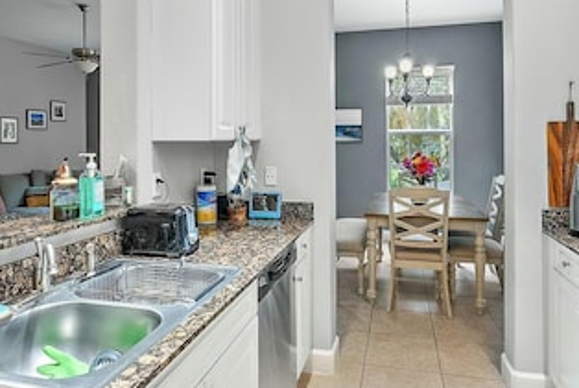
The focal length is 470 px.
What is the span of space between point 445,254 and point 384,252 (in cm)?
184

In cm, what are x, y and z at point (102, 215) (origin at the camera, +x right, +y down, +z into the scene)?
(-72, 7, 182)

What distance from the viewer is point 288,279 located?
2.18 metres

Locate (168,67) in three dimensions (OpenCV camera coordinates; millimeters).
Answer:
(-553, -588, 2091)

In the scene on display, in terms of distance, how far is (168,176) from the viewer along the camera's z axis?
2.35 m

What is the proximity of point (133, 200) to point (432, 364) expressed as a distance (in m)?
1.98

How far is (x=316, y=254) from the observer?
2.73 m

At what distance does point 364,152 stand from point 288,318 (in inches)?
172

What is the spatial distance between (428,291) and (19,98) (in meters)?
5.50

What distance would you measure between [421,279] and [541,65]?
2612mm

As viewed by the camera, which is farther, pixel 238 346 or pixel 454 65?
pixel 454 65

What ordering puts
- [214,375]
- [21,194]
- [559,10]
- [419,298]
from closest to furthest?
[214,375], [559,10], [419,298], [21,194]

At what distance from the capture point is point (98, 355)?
136 centimetres

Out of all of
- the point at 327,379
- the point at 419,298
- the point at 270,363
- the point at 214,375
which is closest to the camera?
the point at 214,375

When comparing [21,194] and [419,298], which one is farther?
[21,194]

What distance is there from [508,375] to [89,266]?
2.20 meters

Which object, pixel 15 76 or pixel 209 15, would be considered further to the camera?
pixel 15 76

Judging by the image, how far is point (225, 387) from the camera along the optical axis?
4.73ft

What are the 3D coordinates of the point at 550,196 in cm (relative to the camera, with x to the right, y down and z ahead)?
(133, 0, 240)

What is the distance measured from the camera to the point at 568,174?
7.69 ft

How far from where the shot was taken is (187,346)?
1130 millimetres

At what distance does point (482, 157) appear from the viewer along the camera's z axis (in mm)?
5921

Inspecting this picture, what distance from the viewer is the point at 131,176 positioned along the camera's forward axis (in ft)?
6.70
